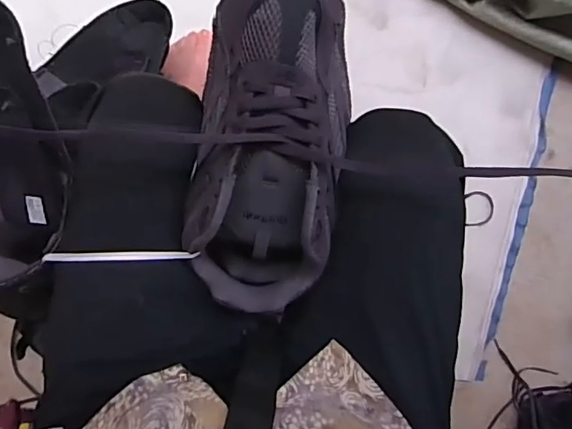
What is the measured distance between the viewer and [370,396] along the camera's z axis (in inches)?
15.21

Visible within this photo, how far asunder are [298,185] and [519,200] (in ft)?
2.024

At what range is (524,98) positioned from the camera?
850 mm

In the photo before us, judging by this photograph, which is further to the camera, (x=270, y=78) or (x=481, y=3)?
(x=481, y=3)

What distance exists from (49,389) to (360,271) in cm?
27.3

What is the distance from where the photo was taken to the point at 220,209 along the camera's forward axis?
356 mm

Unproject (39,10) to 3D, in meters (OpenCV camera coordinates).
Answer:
(-0.388, -0.318, 0.849)

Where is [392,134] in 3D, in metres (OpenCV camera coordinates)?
(0.093, -0.067, 0.438)

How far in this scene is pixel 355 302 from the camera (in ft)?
1.303

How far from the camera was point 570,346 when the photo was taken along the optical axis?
862mm

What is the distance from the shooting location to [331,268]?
0.417 m

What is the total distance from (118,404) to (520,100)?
780 millimetres

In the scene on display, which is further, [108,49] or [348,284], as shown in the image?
[108,49]

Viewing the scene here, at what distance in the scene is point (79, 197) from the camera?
16.61 inches

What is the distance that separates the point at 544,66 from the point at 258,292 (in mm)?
710

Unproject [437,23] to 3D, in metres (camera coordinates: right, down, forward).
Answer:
(0.246, -0.303, 0.834)

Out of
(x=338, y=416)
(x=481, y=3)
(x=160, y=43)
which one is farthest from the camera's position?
(x=481, y=3)

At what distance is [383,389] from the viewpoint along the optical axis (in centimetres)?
38.4

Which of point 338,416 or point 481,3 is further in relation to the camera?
point 481,3

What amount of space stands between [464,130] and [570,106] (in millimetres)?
193

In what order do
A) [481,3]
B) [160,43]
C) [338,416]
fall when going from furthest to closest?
[481,3], [160,43], [338,416]

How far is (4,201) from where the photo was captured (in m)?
0.507

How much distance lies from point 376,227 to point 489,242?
54.2cm
